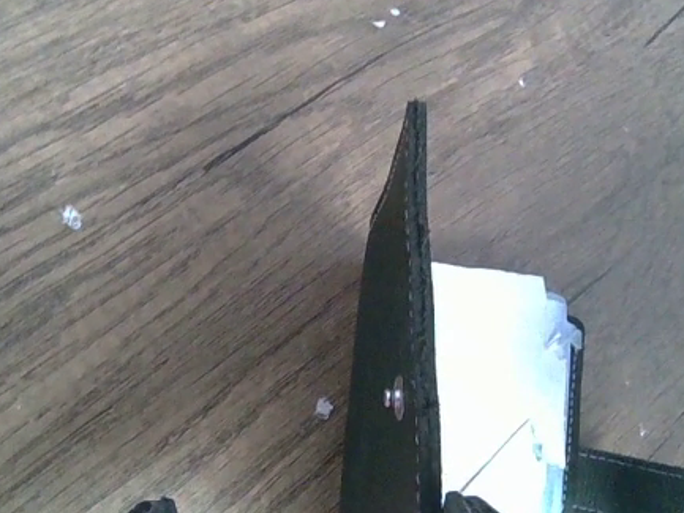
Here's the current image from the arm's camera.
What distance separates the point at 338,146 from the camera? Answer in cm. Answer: Estimated at 19.7 cm.
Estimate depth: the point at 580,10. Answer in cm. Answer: The point at 580,10 sits about 25.2 cm away.
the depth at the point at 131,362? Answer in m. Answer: Maybe 0.157 m.
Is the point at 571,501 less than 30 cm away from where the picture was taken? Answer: yes
